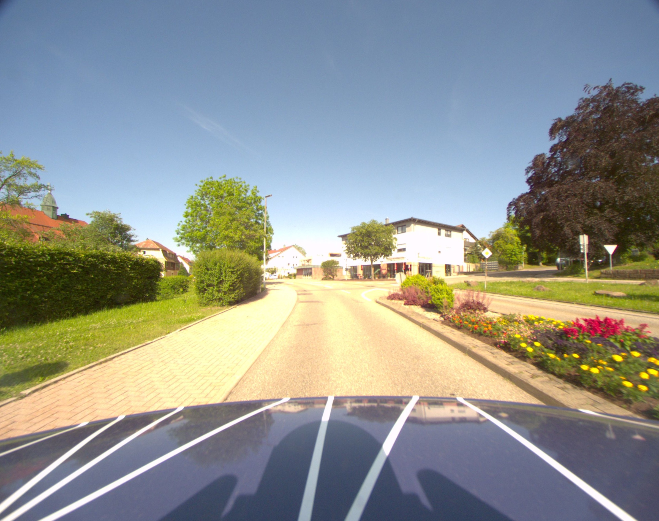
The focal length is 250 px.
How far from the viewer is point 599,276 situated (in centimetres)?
2122

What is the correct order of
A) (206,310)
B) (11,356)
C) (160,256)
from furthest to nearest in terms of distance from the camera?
(160,256), (206,310), (11,356)

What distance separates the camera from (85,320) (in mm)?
7769

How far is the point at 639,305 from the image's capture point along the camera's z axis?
802 cm

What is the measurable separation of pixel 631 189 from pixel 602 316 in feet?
67.4

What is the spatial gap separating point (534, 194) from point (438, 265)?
16459mm

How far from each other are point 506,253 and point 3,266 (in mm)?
52623

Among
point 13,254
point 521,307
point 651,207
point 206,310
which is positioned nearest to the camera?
point 13,254

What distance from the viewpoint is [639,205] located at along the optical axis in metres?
18.9

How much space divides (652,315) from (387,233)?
2811 centimetres

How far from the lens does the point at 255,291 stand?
44.5 ft

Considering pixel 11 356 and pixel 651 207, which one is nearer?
pixel 11 356

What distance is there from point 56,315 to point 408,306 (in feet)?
36.1

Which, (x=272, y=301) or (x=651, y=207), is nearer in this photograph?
(x=272, y=301)

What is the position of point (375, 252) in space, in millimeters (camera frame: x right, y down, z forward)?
(6008, -973, 33005)

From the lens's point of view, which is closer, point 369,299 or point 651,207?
point 369,299

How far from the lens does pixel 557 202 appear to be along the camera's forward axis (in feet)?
72.3

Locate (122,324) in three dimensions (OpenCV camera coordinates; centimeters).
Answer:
(-579, 180, 699)

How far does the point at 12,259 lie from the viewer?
21.1 ft

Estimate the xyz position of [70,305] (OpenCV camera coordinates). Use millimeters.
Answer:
(-8021, 1399, 7764)

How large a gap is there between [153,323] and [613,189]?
102 feet

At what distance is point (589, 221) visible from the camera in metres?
21.3

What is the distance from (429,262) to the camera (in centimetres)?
3909
